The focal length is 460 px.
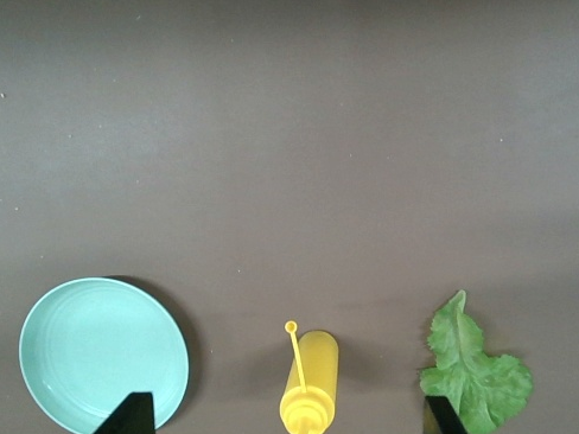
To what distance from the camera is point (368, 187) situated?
0.49 metres

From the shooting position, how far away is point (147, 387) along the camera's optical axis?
1.797 feet

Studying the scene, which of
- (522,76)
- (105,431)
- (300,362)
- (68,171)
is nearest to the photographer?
(105,431)

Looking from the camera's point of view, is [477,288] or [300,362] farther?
[477,288]

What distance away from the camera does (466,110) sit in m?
0.47

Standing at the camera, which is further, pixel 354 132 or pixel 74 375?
pixel 74 375

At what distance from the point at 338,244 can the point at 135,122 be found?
259 millimetres

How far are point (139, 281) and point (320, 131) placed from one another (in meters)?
0.27

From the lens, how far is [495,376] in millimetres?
488

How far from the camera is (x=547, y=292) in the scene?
480 mm

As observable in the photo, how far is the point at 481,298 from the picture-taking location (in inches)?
19.33

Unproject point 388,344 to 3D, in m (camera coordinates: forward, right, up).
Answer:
(0.511, 0.113, -0.146)

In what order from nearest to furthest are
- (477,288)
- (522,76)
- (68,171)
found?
1. (522,76)
2. (477,288)
3. (68,171)

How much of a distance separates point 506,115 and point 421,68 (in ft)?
0.33

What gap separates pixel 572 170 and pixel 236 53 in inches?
14.74

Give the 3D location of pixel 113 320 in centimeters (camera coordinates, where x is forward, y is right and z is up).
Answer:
(54.3, -20.4, -12.1)

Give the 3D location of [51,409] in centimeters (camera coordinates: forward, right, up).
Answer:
(54.8, -27.9, -22.8)

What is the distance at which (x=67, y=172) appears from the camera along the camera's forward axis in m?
0.54

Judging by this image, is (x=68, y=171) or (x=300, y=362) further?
(x=68, y=171)

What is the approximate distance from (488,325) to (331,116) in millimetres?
288

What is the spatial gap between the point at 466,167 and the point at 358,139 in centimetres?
11.9

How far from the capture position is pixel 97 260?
0.54 m

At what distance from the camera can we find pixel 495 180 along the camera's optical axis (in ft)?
1.56
